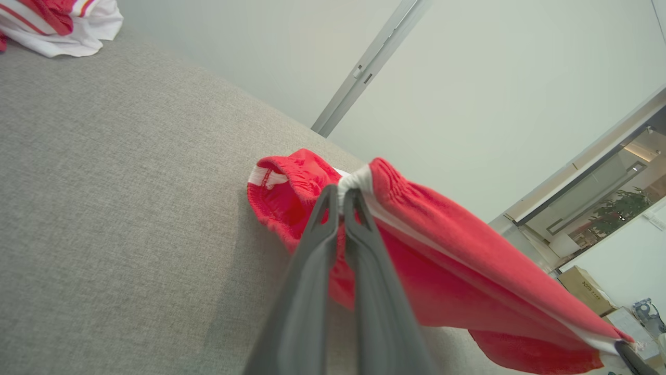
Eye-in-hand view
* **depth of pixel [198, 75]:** 378 millimeters
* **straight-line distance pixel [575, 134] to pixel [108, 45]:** 1465 millimeters
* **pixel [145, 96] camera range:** 264 millimeters
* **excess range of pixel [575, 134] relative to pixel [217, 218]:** 798 millimeters
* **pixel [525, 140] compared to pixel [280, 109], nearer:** pixel [280, 109]
